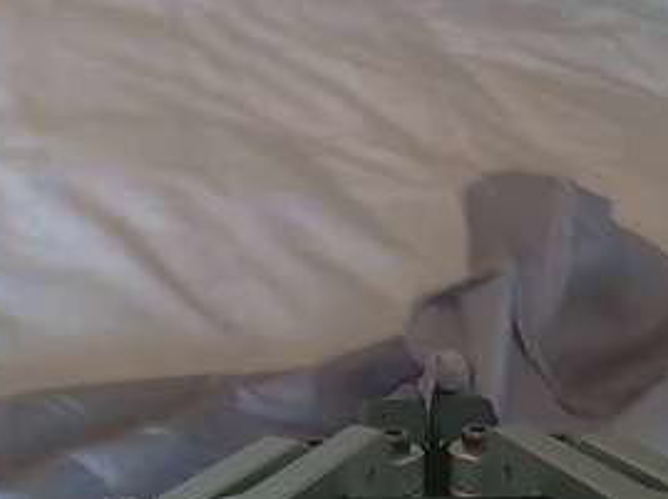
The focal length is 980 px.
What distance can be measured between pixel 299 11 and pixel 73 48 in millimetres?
336

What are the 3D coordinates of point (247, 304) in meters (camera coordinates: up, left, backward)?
(-0.031, 0.049, -0.562)

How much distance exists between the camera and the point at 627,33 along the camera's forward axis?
52.88 inches

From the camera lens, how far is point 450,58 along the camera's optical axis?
1082 millimetres

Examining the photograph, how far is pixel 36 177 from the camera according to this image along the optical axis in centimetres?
63.9

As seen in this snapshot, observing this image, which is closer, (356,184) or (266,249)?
(266,249)

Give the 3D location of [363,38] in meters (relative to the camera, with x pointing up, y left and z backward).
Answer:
(0.232, -0.033, -1.063)

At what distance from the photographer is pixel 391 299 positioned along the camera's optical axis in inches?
23.26

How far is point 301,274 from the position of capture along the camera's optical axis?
0.595m

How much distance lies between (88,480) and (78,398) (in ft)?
0.187

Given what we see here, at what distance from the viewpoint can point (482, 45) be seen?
1.135 metres

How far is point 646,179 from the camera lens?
32.64 inches

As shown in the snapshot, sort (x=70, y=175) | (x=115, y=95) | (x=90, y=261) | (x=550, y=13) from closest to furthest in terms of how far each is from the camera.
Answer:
1. (x=90, y=261)
2. (x=70, y=175)
3. (x=115, y=95)
4. (x=550, y=13)

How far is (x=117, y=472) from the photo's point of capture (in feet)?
1.247

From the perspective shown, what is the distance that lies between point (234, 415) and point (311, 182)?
12.47 inches

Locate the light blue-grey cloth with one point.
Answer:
(564, 323)

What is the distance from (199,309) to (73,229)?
10.2cm
